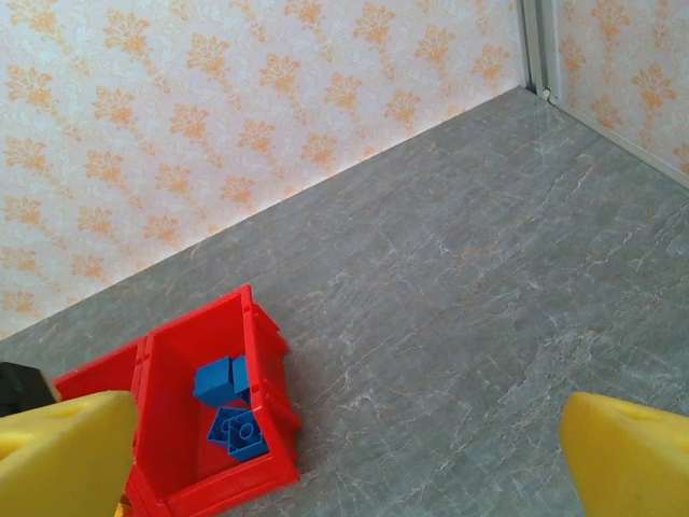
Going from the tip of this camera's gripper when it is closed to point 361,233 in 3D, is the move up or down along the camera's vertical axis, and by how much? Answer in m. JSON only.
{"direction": "up", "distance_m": 0.063}

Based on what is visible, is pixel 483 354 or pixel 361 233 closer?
pixel 483 354

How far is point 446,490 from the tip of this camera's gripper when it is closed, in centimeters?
25.8

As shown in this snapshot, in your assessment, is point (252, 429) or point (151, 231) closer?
point (252, 429)

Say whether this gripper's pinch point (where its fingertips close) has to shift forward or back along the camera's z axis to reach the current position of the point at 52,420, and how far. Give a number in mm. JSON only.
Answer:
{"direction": "back", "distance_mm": 18}

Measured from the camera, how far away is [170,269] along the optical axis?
25.69 inches

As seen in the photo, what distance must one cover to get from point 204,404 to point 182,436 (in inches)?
1.89

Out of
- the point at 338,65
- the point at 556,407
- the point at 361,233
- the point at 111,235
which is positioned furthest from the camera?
the point at 111,235

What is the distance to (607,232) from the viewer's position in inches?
15.50

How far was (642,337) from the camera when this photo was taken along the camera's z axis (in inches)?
12.58

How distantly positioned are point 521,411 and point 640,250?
18.3cm

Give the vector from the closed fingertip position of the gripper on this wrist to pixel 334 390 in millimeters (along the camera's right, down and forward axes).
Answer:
(-14, 92, 301)

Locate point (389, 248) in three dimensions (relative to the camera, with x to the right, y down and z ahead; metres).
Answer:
(0.047, -0.008, 0.494)

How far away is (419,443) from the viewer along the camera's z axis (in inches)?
13.05

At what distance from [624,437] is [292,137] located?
2.000ft

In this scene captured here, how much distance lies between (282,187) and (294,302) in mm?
247

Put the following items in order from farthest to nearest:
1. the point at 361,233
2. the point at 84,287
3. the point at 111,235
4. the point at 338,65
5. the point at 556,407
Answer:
the point at 84,287 → the point at 111,235 → the point at 338,65 → the point at 361,233 → the point at 556,407

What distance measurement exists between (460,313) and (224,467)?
25.8 cm

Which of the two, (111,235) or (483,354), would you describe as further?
(111,235)

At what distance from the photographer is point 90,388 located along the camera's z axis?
443 millimetres

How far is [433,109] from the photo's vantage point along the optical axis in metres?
0.648

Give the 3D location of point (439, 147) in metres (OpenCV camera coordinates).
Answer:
(0.128, -0.152, 0.593)

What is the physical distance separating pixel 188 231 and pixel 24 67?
0.961 ft

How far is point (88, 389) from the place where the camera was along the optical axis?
1.455ft

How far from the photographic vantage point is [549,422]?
0.305m

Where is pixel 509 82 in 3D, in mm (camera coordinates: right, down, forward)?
(248, -266, 644)

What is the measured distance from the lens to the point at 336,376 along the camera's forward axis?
40.3 cm
